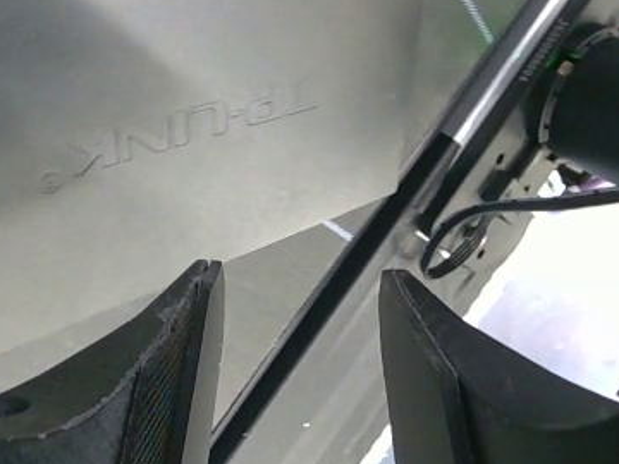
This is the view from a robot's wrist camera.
Operator: Quick one: the surface at [64, 28] or the surface at [568, 425], which is farther out from the camera?
Robot: the surface at [64, 28]
Operator: distance camera the surface at [459, 238]
(in millimetres) A rough figure will do.
Robot: about 324 mm
Operator: Work out which of the surface at [585, 334] and the surface at [98, 358] is closer to the camera.
Robot: the surface at [98, 358]
Operator: I'm wondering how far the surface at [459, 238] is from the surface at [585, 334]. (in millimetres) A rough figure will do.
Robot: about 268 mm
Operator: Which is further into the scene, the surface at [516, 317] or the surface at [607, 167]?
Robot: the surface at [516, 317]
Operator: Quick check: how far is the surface at [568, 425] from the surface at [516, 317], in millimetres? A rough figure will do.
Robot: about 408 mm
Operator: What's the distance between the surface at [64, 28] and the surface at [98, 358], in millimetres? A rough figure will do.
Robot: about 84 mm
